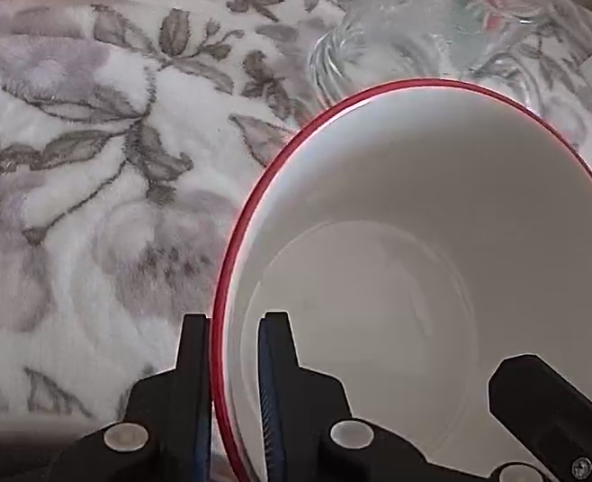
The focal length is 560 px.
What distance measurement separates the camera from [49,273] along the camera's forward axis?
206 millimetres

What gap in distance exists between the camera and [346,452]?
7.7 centimetres

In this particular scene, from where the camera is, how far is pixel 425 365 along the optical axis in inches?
6.45

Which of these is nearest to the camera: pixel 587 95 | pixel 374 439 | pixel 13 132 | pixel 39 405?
pixel 374 439

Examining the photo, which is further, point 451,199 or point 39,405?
point 39,405

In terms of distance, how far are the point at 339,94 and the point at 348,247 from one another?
0.489 feet

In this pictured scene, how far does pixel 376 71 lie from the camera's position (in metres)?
0.263

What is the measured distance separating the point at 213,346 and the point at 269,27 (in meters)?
0.247

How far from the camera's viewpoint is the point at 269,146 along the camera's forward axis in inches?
10.37

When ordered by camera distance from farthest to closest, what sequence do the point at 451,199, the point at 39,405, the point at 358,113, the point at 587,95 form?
1. the point at 587,95
2. the point at 39,405
3. the point at 451,199
4. the point at 358,113

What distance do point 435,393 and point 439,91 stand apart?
8.9 centimetres

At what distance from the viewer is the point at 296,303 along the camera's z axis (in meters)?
0.154

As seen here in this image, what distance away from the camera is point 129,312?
214 millimetres

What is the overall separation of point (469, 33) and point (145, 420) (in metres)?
0.206

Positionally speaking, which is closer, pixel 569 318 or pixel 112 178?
pixel 569 318

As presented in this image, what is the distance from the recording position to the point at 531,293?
0.154 meters

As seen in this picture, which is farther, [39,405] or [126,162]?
[126,162]

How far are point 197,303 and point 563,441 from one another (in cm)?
15.4

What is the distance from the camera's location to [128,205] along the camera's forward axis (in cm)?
23.0

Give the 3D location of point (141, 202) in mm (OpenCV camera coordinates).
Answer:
(-67, -16, 233)

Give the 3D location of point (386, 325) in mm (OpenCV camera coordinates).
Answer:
(27, 25, 162)

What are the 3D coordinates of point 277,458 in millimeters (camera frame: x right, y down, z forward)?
(-2, 33, 81)

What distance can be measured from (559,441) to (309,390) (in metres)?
0.068
